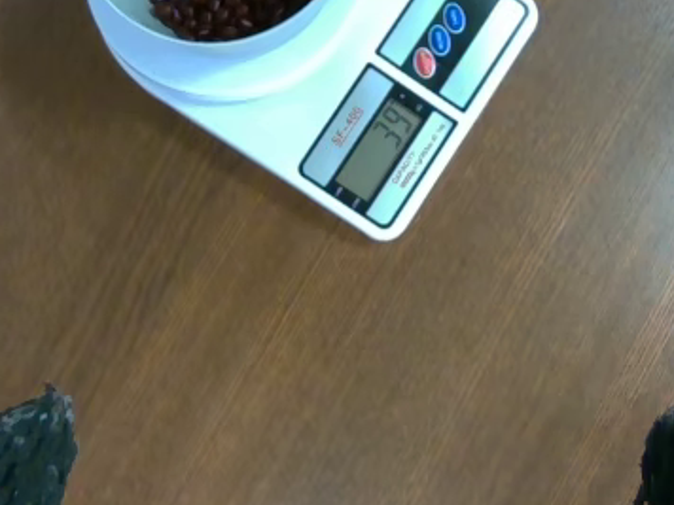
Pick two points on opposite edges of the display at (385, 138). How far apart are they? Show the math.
Actual size ~ 5.2 cm
Edge pixels: (350, 192), (406, 108)
Size in the image = sqrt((406 - 350)**2 + (192 - 108)**2) = 101 px
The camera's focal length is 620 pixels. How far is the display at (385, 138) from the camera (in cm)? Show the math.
Depth = focal length * actual size / size in the image = 620 * 5.2 / 101 = 31.9 cm
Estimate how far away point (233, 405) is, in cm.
32.0
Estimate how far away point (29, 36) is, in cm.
34.5
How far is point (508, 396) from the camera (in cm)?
31.8
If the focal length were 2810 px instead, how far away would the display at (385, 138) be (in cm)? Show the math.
Depth = focal length * actual size / size in the image = 2810 * 5.2 / 101 = 144.7 cm
